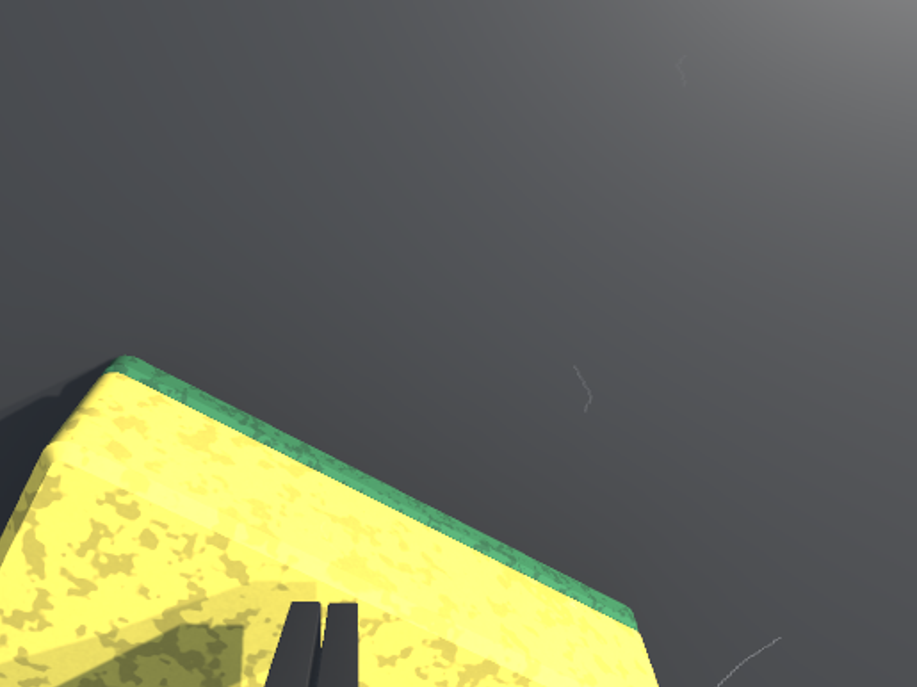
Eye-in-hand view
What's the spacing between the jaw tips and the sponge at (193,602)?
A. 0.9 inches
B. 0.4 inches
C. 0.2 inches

A.

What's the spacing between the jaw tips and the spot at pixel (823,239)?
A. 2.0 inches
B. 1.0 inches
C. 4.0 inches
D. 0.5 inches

C.

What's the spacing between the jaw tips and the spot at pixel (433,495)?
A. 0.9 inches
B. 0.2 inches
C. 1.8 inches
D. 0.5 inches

C.

